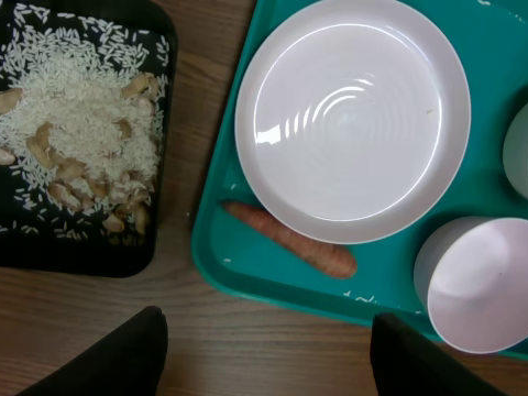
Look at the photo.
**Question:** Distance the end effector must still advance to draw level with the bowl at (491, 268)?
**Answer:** Around 7.9 in forward.

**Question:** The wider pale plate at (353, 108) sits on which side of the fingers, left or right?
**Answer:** Looks like right.

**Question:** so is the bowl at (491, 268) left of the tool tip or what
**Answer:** No.

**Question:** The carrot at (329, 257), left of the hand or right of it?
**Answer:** Right, as far as I can tell.

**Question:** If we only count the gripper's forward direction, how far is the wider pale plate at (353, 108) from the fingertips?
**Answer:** I'd say 8.6 in.

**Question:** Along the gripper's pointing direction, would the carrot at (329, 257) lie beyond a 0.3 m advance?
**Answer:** No.

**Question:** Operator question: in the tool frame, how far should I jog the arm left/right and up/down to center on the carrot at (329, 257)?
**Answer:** You'd move 1.9 in right and 3.8 in down.

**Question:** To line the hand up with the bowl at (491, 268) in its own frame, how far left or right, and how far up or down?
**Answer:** It's 8.2 in right and 5.2 in down in the gripper's frame.

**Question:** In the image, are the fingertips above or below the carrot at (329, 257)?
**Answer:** The fingertips appear below the carrot at (329, 257) in the image.

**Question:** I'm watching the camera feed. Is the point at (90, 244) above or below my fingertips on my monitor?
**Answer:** In the photo, the point at (90, 244) is above the fingertips.

